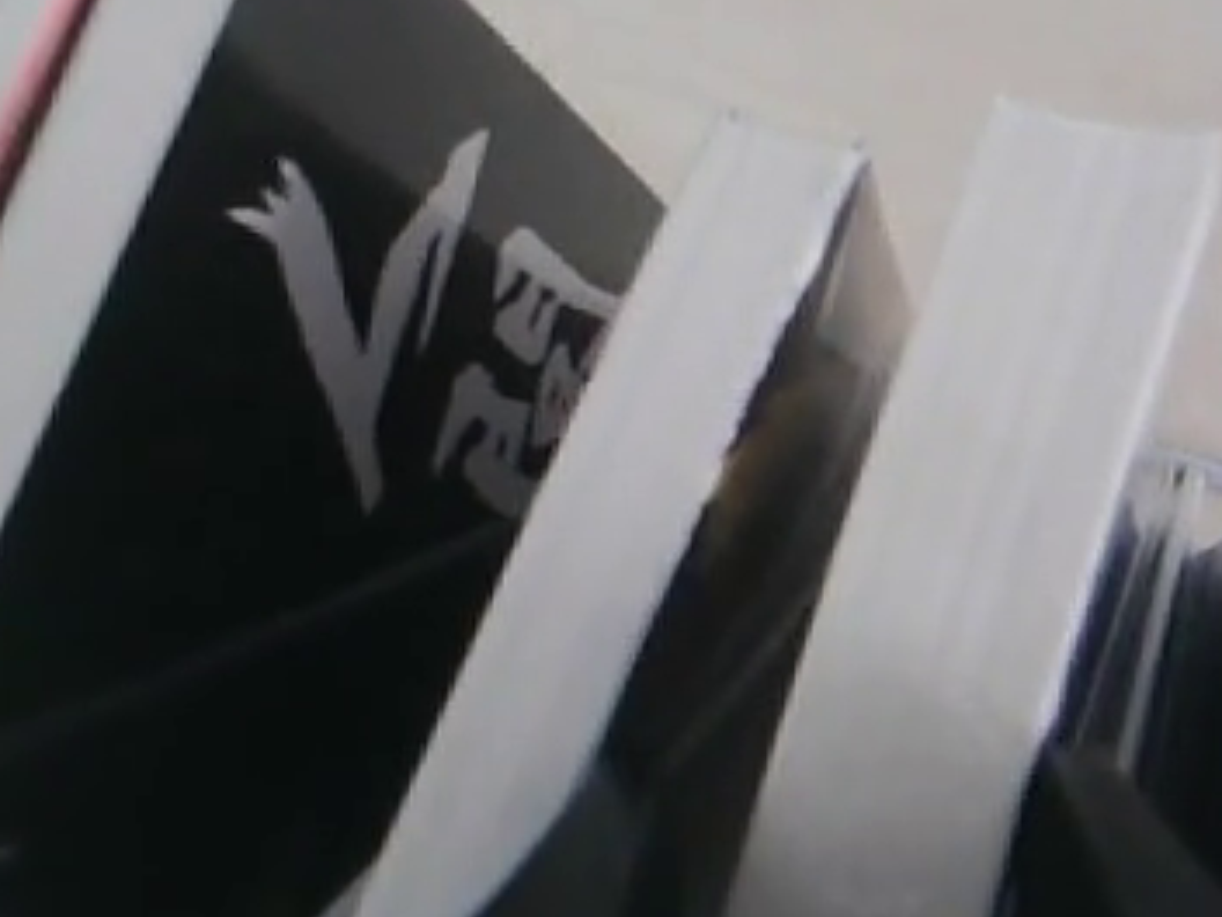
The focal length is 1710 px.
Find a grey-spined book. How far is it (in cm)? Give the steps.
Pixel: (1046, 390)
Opposite edges: (792, 691), (1028, 761)
Span in pixels = sqrt((1028 - 792)^2 + (761 - 691)^2) = 246 px
Real span: about 1.6 cm
Depth = focal length * real span / span in pixels = 1710 * 1.6 / 246 = 11.1 cm
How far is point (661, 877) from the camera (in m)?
0.103
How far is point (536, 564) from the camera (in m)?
0.118
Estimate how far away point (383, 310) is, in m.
0.170
